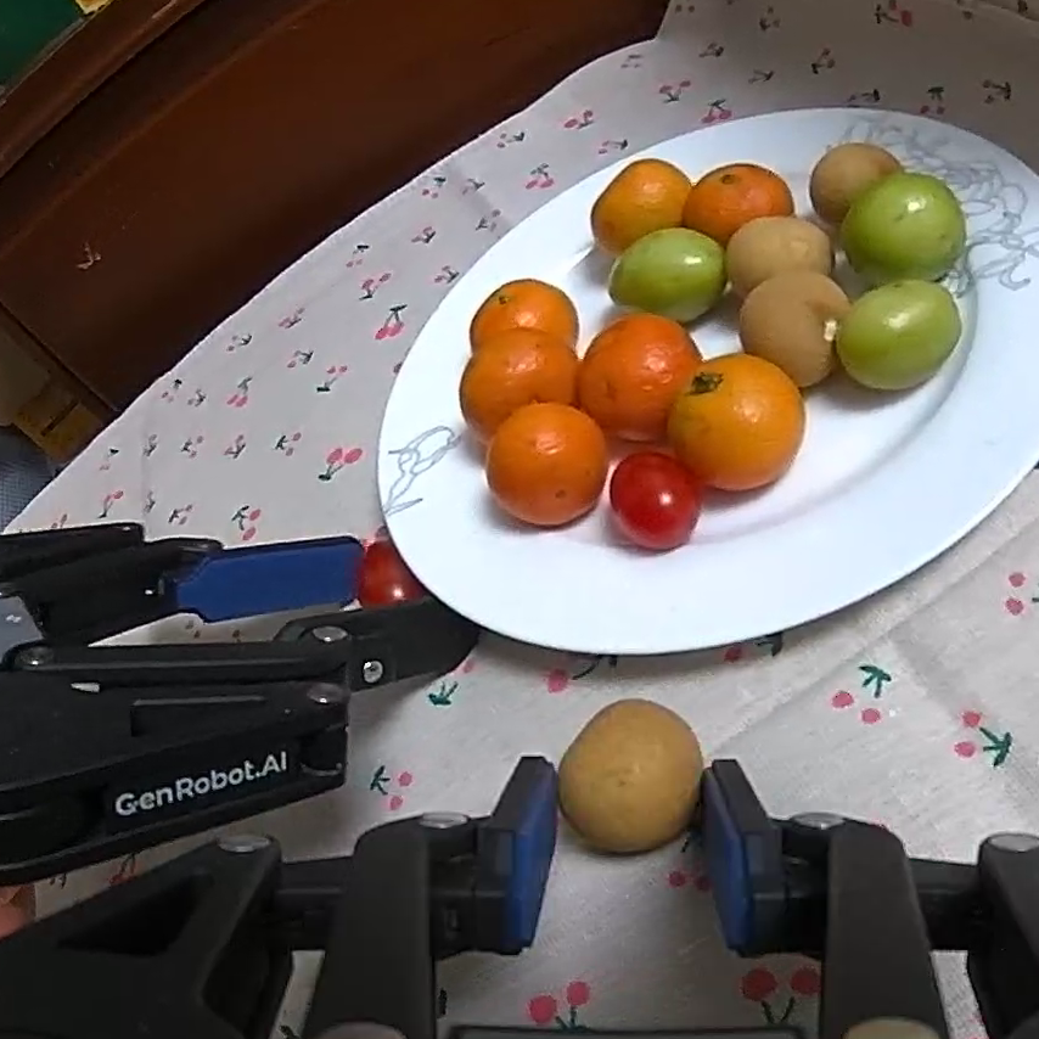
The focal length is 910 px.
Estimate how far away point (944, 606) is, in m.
0.17
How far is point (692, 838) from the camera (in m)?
0.17
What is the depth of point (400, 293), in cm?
34.0
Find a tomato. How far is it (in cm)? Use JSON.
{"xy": [389, 574], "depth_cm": 23.1}
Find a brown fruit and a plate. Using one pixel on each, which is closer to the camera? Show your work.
Brown fruit: at (630, 775), depth ≈ 14.5 cm
Plate: at (939, 505), depth ≈ 17.7 cm
Depths: 14.5 < 17.7
Answer: brown fruit
